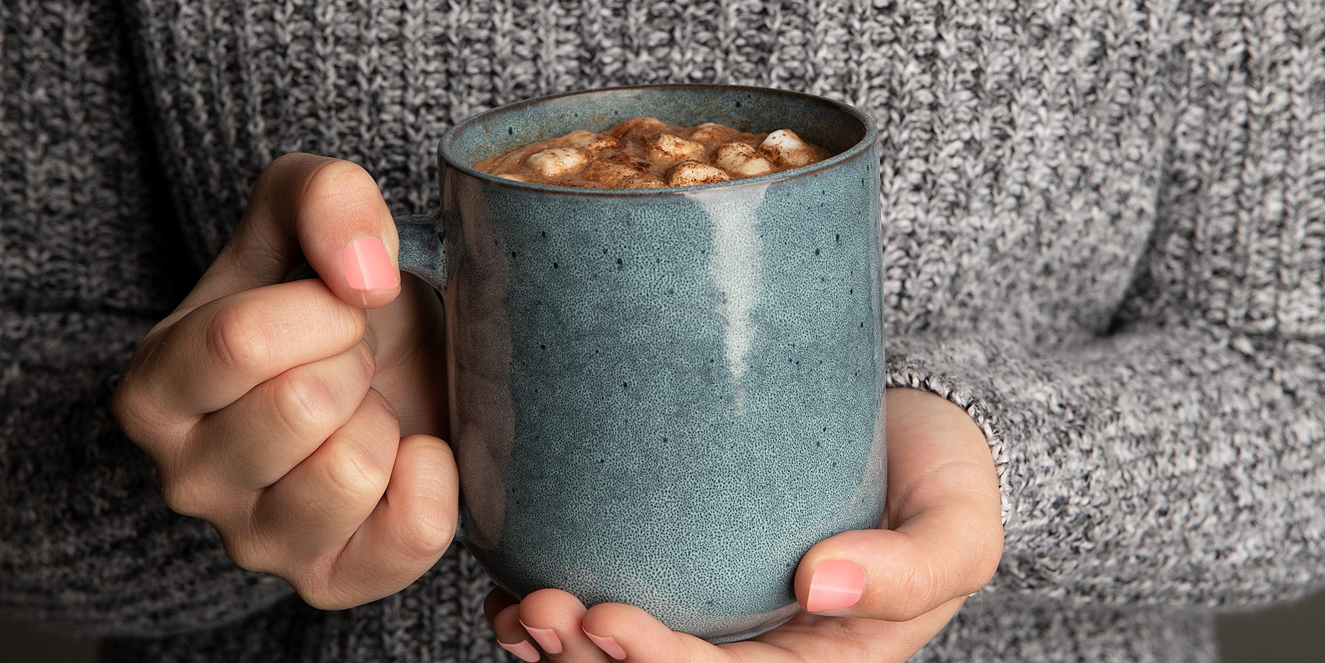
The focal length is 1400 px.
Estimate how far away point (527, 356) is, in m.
0.270
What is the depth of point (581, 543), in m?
0.280
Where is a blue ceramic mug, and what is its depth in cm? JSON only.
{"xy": [660, 359], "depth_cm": 26.3}
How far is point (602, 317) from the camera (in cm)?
26.2
